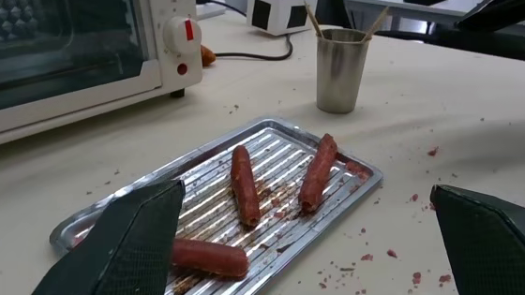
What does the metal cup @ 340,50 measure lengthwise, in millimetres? 98 mm
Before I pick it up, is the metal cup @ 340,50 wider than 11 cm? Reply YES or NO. NO
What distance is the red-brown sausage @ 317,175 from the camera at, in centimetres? 30.0 cm
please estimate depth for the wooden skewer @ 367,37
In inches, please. 16.0 in
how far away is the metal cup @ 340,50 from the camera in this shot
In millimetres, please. 407 mm
